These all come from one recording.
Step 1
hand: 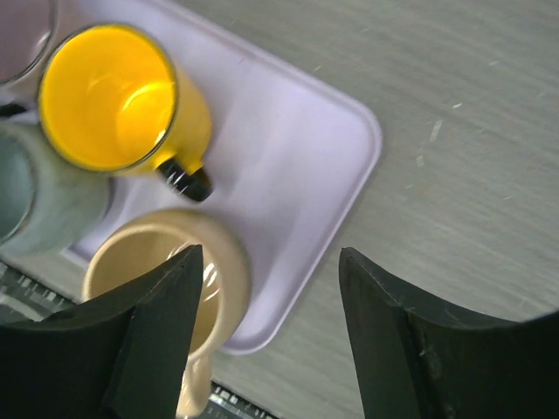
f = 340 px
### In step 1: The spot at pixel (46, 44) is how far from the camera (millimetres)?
274

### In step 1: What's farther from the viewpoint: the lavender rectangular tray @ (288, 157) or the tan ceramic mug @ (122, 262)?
lavender rectangular tray

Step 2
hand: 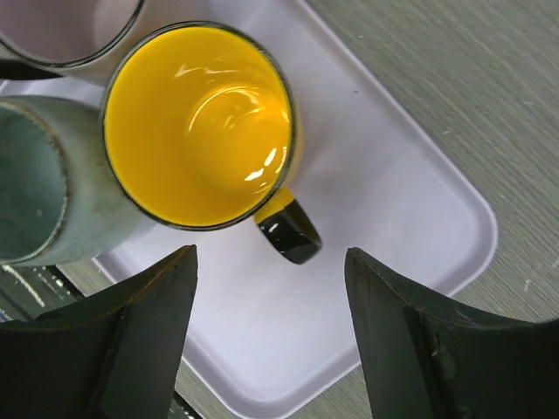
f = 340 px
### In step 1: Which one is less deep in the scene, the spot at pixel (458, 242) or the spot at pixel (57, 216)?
spot at pixel (57, 216)

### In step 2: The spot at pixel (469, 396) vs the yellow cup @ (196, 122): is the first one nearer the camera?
Yes.

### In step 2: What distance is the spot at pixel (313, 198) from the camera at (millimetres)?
227

